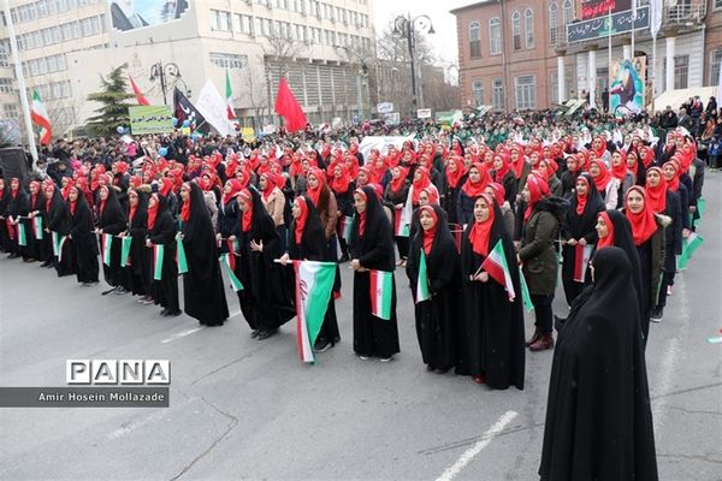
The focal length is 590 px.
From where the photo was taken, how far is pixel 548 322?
5488 millimetres

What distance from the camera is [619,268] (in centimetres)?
274

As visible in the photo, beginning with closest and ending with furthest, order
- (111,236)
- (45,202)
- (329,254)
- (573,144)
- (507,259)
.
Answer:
(507,259)
(329,254)
(111,236)
(45,202)
(573,144)

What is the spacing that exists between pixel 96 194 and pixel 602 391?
9903 mm

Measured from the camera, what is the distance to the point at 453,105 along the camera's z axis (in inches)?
2463

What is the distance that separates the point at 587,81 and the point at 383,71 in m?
25.5

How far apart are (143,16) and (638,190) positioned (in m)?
55.0

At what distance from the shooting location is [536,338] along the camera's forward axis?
5602 mm

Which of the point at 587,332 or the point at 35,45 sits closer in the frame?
the point at 587,332

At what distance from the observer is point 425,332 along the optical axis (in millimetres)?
5184

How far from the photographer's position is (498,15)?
4053 centimetres

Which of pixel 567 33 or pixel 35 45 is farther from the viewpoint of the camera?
pixel 35 45

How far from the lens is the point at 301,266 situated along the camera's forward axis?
18.4 ft

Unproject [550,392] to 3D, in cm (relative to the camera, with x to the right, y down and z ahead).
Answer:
(101, 81, 314)

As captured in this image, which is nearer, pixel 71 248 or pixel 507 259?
pixel 507 259

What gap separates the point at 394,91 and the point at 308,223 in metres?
52.7

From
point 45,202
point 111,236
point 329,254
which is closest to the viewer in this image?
point 329,254

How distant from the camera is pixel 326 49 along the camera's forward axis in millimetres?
61312

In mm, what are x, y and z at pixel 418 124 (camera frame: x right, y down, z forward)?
(2444, -4965, 25297)

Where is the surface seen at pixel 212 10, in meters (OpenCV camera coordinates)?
(-12.19, -18.90, 48.53)

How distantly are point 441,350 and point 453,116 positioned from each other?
2177cm

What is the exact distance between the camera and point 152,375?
577 cm

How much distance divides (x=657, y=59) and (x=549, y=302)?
104ft
